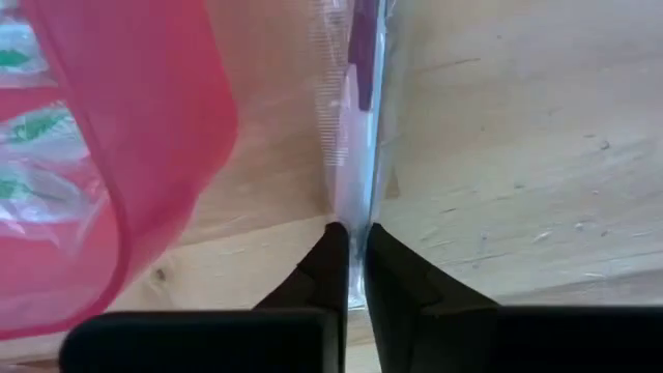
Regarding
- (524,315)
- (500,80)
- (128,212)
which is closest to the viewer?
(524,315)

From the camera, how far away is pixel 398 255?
3.19 inches

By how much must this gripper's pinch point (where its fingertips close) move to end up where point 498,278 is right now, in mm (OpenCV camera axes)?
(46, 13, 3)

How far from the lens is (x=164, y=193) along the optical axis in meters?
0.11

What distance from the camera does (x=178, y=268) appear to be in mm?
121

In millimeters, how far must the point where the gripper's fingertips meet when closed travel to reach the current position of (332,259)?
32

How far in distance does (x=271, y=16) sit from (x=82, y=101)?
0.07m

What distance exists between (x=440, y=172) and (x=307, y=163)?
41mm

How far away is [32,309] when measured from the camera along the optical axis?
132 millimetres

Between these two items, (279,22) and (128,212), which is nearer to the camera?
(279,22)

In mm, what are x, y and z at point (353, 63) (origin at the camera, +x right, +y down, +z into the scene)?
(7, -34, 96)

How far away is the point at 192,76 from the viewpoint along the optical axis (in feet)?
0.33

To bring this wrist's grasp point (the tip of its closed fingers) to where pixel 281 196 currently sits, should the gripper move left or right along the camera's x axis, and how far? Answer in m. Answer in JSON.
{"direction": "left", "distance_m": 0.026}

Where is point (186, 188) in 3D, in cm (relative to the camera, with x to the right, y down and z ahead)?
(-4.7, 0.1, 11.1)

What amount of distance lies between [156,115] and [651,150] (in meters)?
0.15

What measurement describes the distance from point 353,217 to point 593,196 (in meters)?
0.07

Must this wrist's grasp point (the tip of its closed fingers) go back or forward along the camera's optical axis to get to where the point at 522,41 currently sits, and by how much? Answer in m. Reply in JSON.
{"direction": "back", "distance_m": 0.019}

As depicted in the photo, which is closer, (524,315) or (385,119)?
(524,315)

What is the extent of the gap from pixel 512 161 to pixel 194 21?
0.10 meters

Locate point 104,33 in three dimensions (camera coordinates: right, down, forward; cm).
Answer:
(-6.6, -4.4, 9.8)

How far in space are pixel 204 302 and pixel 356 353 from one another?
0.06 metres

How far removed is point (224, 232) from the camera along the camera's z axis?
11.5cm

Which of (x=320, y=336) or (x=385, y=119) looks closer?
(x=320, y=336)

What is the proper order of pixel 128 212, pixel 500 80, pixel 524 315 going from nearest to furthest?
1. pixel 524 315
2. pixel 500 80
3. pixel 128 212

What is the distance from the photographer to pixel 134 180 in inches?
4.38

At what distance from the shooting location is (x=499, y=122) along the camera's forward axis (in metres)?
0.10

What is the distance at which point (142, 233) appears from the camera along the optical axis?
0.12m
